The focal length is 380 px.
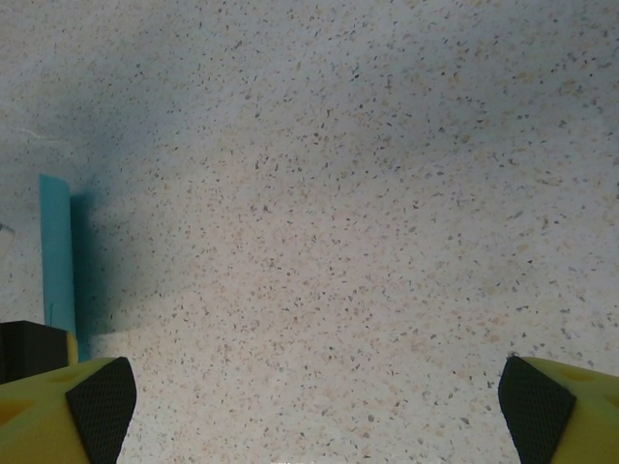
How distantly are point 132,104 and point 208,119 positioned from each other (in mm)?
91

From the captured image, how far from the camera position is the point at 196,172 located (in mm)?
287

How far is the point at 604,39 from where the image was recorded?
0.180 metres

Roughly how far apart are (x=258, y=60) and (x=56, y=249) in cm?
22.0

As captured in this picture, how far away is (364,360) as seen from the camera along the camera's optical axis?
0.715ft

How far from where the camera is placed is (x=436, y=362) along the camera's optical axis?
20.1 cm

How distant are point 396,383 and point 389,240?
3.14 inches

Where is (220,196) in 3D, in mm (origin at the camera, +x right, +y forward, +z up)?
(-66, 275, 28)

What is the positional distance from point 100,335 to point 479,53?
348 mm

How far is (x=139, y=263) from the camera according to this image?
12.07 inches

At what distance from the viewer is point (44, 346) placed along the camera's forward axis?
0.241 metres

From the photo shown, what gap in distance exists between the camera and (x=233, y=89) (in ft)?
0.915

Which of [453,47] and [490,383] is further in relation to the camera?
[453,47]

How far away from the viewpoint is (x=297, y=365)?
9.31 inches

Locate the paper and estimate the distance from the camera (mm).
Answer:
(57, 257), 302 mm

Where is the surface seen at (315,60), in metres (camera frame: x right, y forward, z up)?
(0.003, 0.250, 0.116)

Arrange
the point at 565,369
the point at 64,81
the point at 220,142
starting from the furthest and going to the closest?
the point at 64,81, the point at 220,142, the point at 565,369

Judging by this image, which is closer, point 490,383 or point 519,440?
point 519,440
